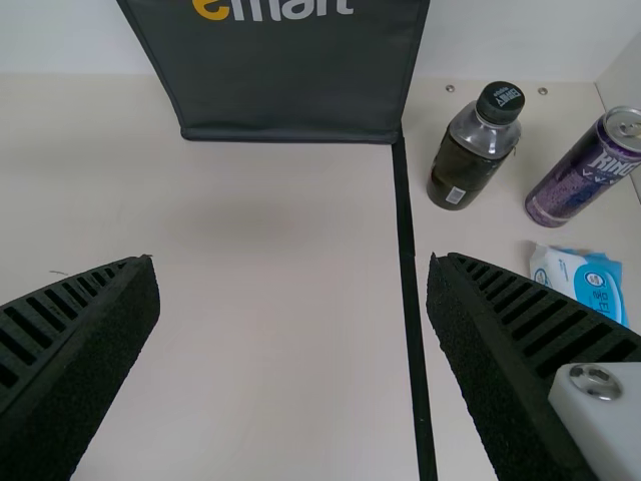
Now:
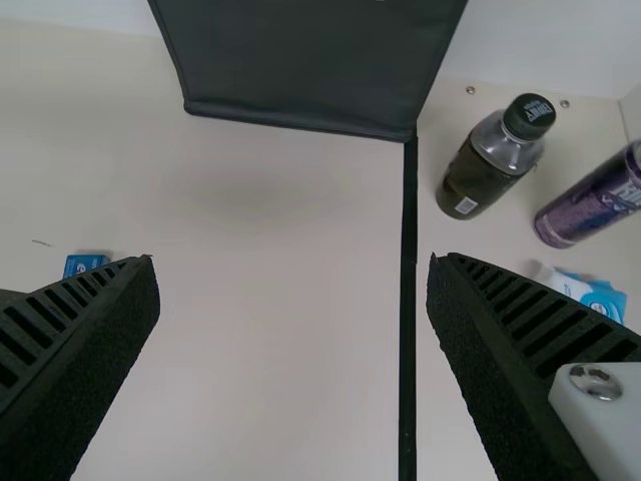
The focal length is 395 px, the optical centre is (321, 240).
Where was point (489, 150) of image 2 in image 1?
[468, 139]
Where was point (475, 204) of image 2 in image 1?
[463, 193]
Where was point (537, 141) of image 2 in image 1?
[511, 125]
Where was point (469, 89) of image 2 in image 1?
[448, 88]
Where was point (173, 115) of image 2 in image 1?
[172, 144]
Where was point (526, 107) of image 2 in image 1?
[495, 94]
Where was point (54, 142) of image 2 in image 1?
[64, 180]
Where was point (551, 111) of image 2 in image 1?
[519, 95]
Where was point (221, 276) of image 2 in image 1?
[230, 286]
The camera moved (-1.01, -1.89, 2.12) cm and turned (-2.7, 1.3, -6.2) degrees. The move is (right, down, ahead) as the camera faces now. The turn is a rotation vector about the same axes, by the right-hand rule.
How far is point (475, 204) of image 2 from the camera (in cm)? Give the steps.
Same point in image 1: (463, 193)
Lens distortion: small
With the camera's turn undone = (463, 193) rotated by (2.7, -1.3, 6.2) degrees = (459, 190)
Parallax in x = 459 - 475 = -16 px
Pixels from centre = 459 - 321 = 138 px
Depth = (focal length * move right - pixels from centre * move ahead) / parallax = (395 * (-1.01) - 138 * 2.12) / (-16) = (-398.95 - 292.56) / (-16) = -691.51 / (-16) = 43.2 cm
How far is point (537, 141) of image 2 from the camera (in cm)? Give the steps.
Same point in image 1: (511, 125)
Lens distortion: small
With the camera's turn undone = (511, 125) rotated by (2.7, -1.3, 6.2) degrees = (515, 127)
Parallax in x = 515 - 537 = -22 px
Pixels from centre = 515 - 321 = 194 px
Depth = (focal length * move right - pixels from centre * move ahead) / parallax = (395 * (-1.01) - 194 * 2.12) / (-22) = (-398.95 - 411.28) / (-22) = -810.23 / (-22) = 36.8 cm
